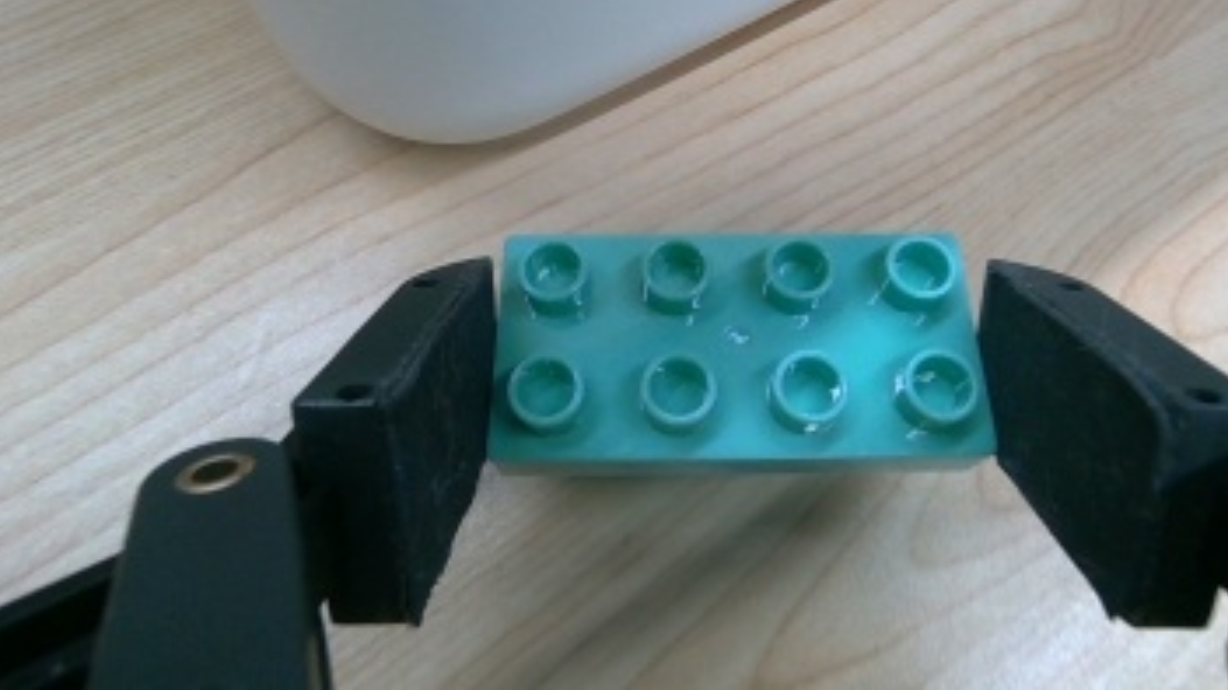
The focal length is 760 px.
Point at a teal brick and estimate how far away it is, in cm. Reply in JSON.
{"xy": [708, 352], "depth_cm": 9.2}
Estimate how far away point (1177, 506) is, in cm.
6.5
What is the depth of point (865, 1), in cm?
17.0
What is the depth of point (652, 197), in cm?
14.5
